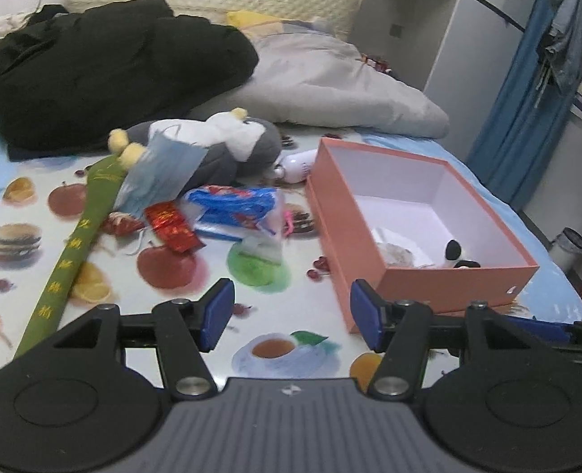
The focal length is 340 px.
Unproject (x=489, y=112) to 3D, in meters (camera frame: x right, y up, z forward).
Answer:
(1.543, 0.934, 2.146)

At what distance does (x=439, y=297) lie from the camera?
414 mm

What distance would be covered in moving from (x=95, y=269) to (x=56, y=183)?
0.228 meters

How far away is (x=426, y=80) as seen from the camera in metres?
1.852

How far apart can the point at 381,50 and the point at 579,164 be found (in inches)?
64.78

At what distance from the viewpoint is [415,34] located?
187.3 cm

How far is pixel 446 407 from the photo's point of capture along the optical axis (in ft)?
0.173

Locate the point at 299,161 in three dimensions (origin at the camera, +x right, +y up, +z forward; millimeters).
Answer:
(16, 148, 657)

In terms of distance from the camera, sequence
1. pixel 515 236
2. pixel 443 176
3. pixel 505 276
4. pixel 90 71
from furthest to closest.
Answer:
pixel 443 176 > pixel 90 71 > pixel 515 236 > pixel 505 276

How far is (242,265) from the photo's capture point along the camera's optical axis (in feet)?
1.574

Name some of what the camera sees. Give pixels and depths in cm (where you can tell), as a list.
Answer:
- salmon-pink cardboard box (451, 285): 40.2 cm
- long green cloth strip (69, 254): 36.3 cm
- small black-and-white panda plush (458, 256)
- blue face mask (161, 171): 46.7 cm
- grey-and-white penguin plush (227, 142): 57.2 cm

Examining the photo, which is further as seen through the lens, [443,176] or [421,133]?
[421,133]

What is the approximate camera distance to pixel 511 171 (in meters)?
2.051

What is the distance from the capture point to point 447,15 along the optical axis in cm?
157.5

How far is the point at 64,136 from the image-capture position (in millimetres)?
536

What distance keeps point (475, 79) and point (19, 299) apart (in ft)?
8.419

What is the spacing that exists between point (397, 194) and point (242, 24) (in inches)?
50.85

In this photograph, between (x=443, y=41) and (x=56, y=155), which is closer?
(x=56, y=155)
